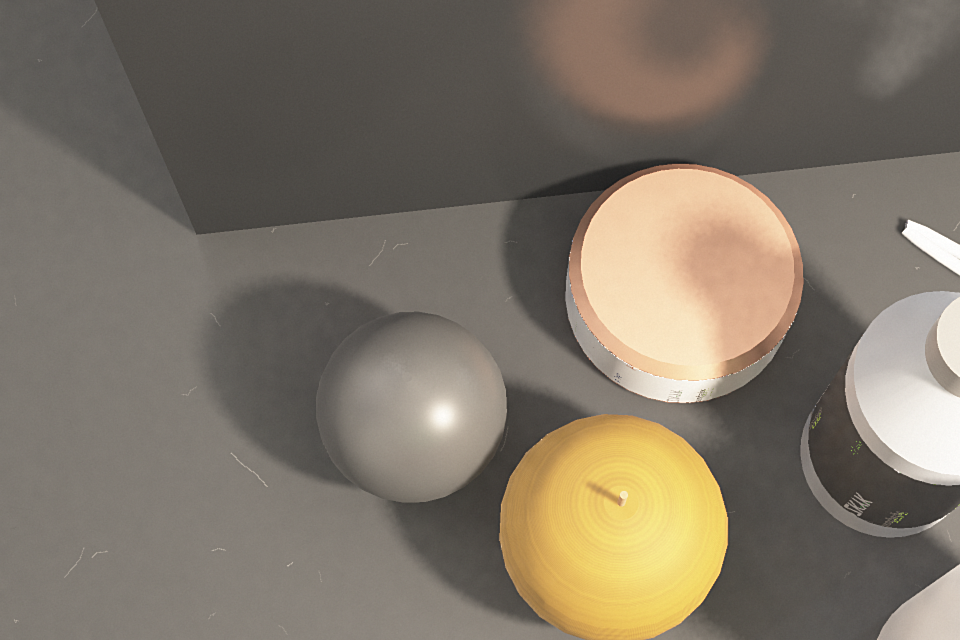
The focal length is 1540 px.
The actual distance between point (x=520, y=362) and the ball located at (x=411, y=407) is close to 84 mm.
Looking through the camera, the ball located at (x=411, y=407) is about 505 mm away.
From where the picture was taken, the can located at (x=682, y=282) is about 553 mm away.
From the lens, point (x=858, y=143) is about 591 mm away.
